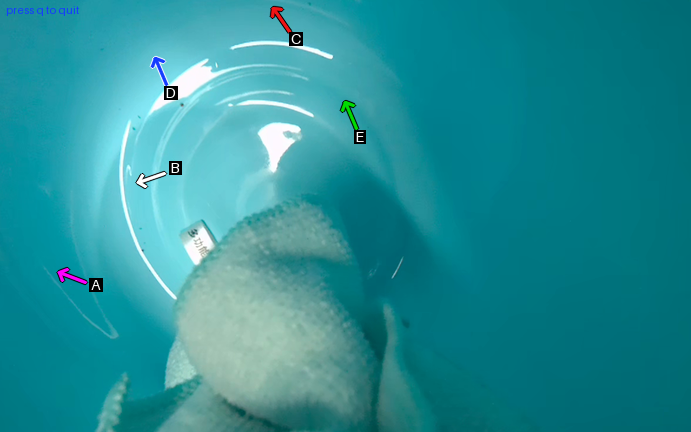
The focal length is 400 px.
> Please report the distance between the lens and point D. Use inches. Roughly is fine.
5
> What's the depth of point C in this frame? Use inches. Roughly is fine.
5
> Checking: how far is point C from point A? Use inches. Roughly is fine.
4
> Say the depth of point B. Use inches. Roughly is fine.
6
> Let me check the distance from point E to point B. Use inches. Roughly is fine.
3
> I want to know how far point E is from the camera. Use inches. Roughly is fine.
5
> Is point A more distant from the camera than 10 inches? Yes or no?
no
